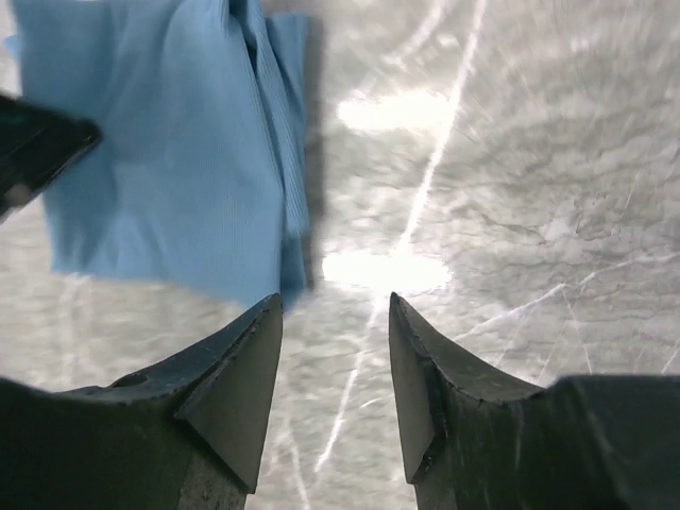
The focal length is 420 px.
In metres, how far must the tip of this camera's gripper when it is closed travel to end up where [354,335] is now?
0.12

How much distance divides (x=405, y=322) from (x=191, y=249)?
0.20 meters

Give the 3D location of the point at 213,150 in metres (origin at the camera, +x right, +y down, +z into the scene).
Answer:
(-0.082, -0.062, 0.252)

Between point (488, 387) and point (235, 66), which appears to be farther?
point (235, 66)

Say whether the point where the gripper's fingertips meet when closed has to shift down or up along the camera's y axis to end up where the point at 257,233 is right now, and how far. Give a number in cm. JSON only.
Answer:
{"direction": "up", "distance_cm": 3.0}

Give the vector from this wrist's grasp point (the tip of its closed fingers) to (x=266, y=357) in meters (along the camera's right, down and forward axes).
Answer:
(-0.019, 0.012, -0.027)

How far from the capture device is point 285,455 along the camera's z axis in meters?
0.32

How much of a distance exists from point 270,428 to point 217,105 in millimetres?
237

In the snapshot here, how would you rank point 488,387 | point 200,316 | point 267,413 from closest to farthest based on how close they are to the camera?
1. point 488,387
2. point 267,413
3. point 200,316

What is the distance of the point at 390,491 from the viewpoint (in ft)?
0.95

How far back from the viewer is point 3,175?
0.21 metres

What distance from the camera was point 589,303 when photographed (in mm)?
207

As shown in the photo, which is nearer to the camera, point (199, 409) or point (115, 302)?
point (199, 409)

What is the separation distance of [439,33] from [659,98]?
10.1 cm

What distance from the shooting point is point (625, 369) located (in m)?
0.21

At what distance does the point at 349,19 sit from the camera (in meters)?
0.22

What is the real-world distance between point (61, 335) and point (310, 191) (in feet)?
1.08

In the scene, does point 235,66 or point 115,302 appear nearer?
point 235,66

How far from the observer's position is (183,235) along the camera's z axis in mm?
273

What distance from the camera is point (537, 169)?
20.2 cm

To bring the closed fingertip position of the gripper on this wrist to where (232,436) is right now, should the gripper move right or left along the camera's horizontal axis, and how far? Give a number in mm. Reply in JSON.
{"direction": "left", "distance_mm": 20}

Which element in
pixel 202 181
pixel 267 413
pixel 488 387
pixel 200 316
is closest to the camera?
pixel 488 387

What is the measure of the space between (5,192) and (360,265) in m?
0.19

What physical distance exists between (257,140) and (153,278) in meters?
0.13

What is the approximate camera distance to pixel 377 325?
260 mm

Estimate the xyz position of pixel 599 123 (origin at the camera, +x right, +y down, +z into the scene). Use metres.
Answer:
(0.114, -0.058, 0.187)

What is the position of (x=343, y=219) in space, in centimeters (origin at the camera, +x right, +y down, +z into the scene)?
(-0.3, -2.0, 25.1)
